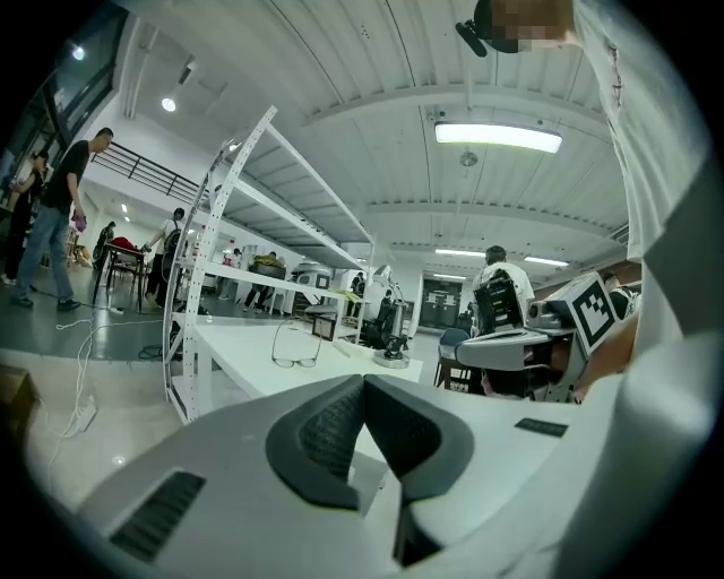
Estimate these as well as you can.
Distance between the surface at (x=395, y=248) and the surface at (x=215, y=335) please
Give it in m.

Around 4.672 m, point to point.

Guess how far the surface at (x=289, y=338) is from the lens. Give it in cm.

Estimated at 72.6 cm.

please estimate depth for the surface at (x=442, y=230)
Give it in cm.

I'd say 357.1 cm.

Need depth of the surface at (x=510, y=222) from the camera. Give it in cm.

Maybe 253.2 cm.

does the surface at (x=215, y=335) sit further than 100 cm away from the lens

no

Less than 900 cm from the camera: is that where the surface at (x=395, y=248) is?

yes

